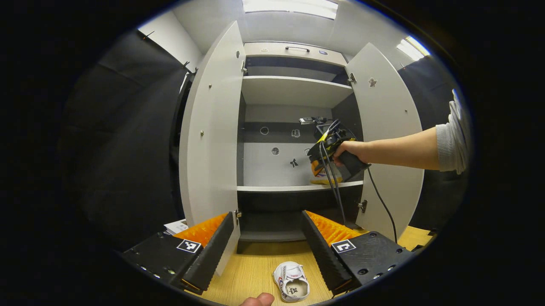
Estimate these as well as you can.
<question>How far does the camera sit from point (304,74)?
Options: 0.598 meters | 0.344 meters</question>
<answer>0.598 meters</answer>
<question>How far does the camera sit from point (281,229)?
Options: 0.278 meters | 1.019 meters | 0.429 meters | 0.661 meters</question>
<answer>0.429 meters</answer>
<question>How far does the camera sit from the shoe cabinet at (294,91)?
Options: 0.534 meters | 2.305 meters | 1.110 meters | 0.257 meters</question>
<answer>0.534 meters</answer>
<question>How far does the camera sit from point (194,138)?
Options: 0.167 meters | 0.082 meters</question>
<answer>0.167 meters</answer>
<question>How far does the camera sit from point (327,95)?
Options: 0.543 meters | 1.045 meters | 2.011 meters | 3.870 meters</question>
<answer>0.543 meters</answer>
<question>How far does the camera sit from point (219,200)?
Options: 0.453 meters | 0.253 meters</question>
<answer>0.253 meters</answer>
